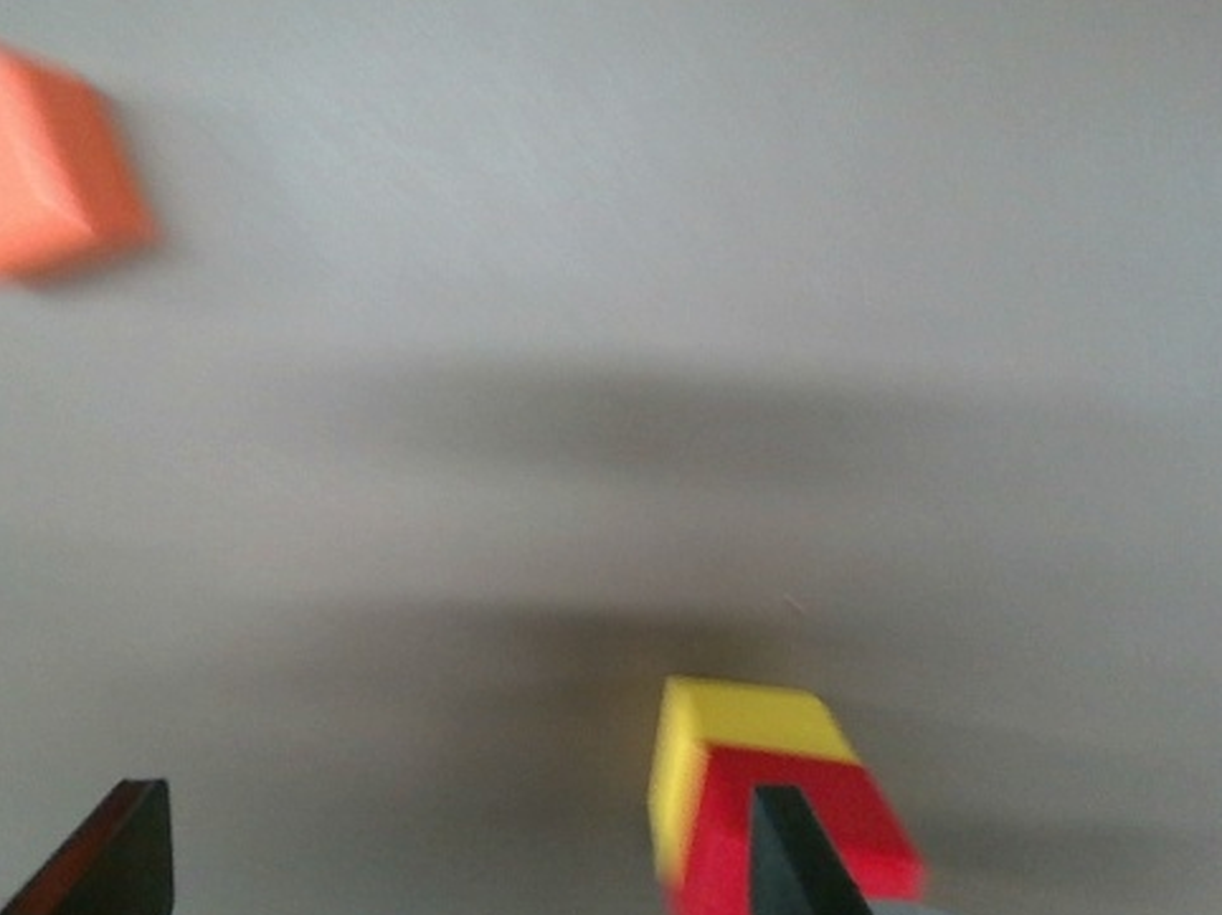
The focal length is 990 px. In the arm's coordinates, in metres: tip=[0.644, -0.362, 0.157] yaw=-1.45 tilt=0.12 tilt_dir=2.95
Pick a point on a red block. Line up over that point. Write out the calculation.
Red block: pixel (721, 906)
Going straight down, the gripper lands at: (512, 523)
Offset right in the image ≈ 0.056 m
Offset up in the image ≈ -0.076 m
Image right, in the arm's axes = (cos(yaw), sin(yaw)) = (cos(-1.45), sin(-1.45)) = (0.121, -0.993)
Image up, in the arm's axes = (-sin(yaw), cos(yaw)) = (0.993, 0.121)
Move = offset right × image right + offset up × image up = 0.056 × (0.121, -0.993) + (-0.076) × (0.993, 0.121) = (-0.069, -0.065) m
Goal = tip + move = (0.644, -0.362) + (-0.069, -0.065) = (0.575, -0.427) m
Length of the move = √((-0.069)² + (-0.065)²) = 0.095 m
Lined up already (within 0.02 m)? 0.095 ≥ 0.02, so no
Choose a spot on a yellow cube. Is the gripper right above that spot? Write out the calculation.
Yellow cube: pixel (744, 731)
Going straight down, the gripper lands at: (512, 523)
Offset right in the image ≈ 0.072 m
Offset up in the image ≈ -0.056 m
Image right, in the arm's axes = (cos(yaw), sin(yaw)) = (cos(-1.45), sin(-1.45)) = (0.121, -0.993)
Image up, in the arm's axes = (-sin(yaw), cos(yaw)) = (0.993, 0.121)
Move = offset right × image right + offset up × image up = 0.072 × (0.121, -0.993) + (-0.056) × (0.993, 0.121) = (-0.047, -0.078) m
Goal = tip + move = (0.644, -0.362) + (-0.047, -0.078) = (0.597, -0.440) m
Length of the move = √((-0.047)² + (-0.078)²) = 0.091 m
Lined up (within 0.02 m)? 0.091 ≥ 0.02, so no
